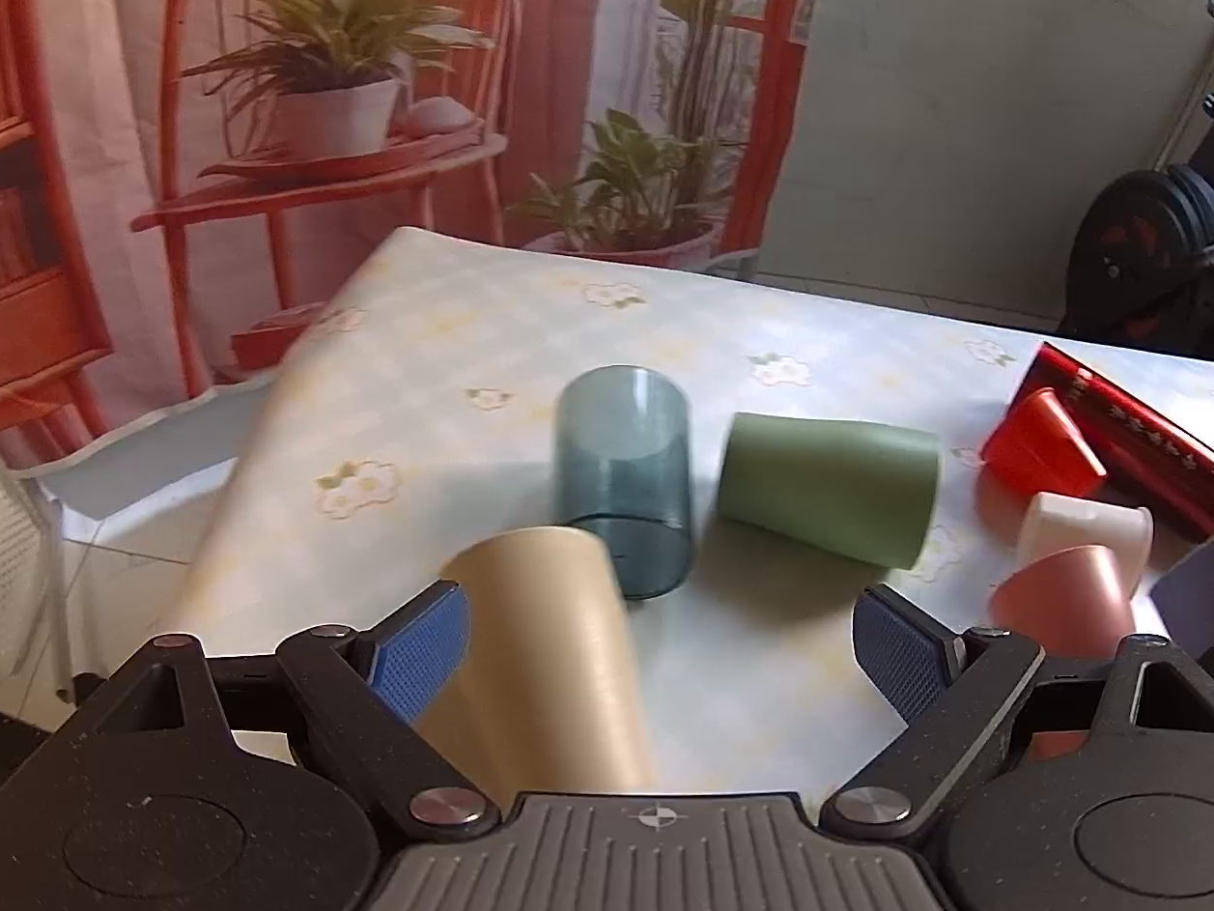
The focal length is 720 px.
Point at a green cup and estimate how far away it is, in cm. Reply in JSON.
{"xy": [829, 490], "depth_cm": 33.0}
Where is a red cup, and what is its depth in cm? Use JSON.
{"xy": [1041, 441], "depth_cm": 38.9}
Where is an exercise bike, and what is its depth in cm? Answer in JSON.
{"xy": [1196, 234], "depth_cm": 102.4}
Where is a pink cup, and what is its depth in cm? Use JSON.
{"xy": [1065, 601], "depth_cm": 28.1}
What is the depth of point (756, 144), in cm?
107.0
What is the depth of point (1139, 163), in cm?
133.3
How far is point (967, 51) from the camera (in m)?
1.223
